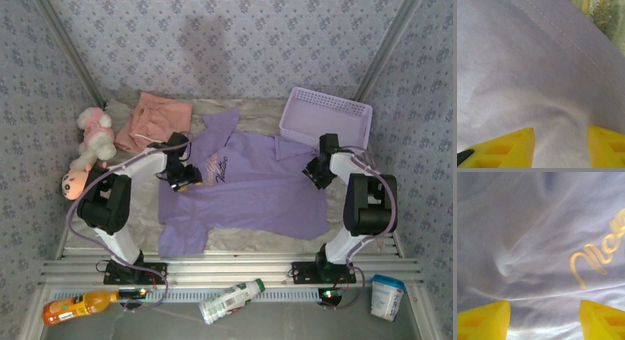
1. According to the camera on the gripper, do we move up or down to point at the fabric at (533, 75)?
up
2. fingertips to the fabric at (533, 75), forward component along the tool axis only? Measure in inches. A rough figure will do.
1
3. left or right of the jaws: the fabric at (533, 75)
left
